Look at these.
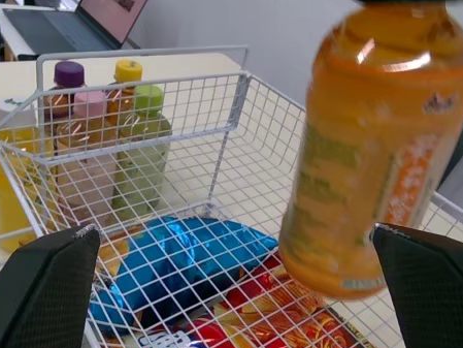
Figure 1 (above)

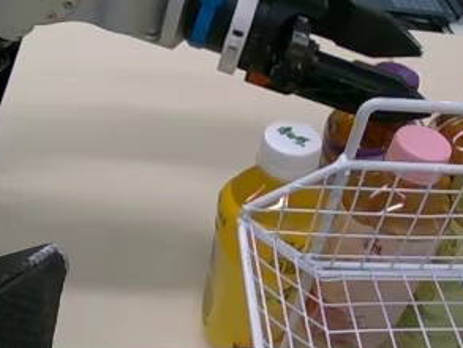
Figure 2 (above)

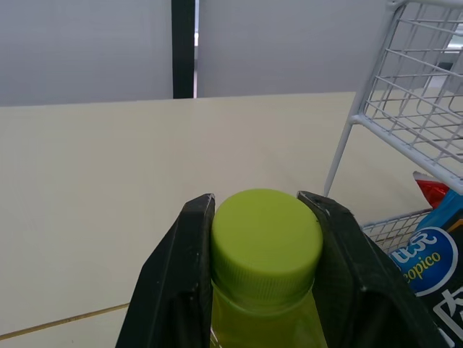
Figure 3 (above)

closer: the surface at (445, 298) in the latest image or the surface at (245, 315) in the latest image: the surface at (245, 315) in the latest image
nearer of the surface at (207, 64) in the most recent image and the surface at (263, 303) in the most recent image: the surface at (263, 303) in the most recent image
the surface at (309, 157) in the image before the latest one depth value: 30 cm
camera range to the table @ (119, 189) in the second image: 48 cm
